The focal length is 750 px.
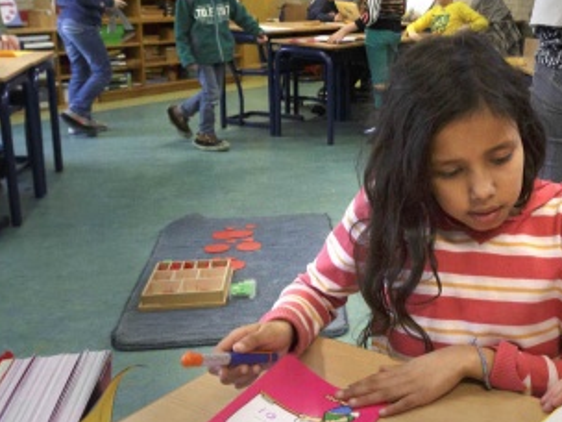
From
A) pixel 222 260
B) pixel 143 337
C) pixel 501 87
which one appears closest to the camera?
pixel 501 87

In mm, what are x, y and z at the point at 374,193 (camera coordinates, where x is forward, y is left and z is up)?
(1134, -145, 28)

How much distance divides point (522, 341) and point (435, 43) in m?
0.49

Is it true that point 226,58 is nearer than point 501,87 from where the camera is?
No

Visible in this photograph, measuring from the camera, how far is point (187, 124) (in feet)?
18.3

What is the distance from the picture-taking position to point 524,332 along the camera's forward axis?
1.13 meters

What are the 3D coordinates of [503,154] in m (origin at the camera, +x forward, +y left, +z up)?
(1.08, -0.33, 0.08)

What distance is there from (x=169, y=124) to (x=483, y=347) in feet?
17.1

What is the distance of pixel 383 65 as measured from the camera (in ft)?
17.0

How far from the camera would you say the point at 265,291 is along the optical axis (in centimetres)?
298

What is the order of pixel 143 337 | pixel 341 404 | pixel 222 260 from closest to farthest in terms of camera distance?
pixel 341 404, pixel 143 337, pixel 222 260

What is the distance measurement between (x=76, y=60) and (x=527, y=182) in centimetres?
502

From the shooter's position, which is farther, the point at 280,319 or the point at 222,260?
the point at 222,260

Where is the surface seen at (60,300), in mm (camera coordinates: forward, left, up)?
(2945, 811, -326)

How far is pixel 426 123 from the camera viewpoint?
1.07 m

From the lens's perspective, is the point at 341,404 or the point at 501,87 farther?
the point at 501,87

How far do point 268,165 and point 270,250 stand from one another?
149 cm

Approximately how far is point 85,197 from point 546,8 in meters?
3.03

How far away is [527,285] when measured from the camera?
1120 millimetres

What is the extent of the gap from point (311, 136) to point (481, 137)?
4.57 meters

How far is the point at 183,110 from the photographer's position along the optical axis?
5575 mm

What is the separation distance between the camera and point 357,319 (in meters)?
2.76

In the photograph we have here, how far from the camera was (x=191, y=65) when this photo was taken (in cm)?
534
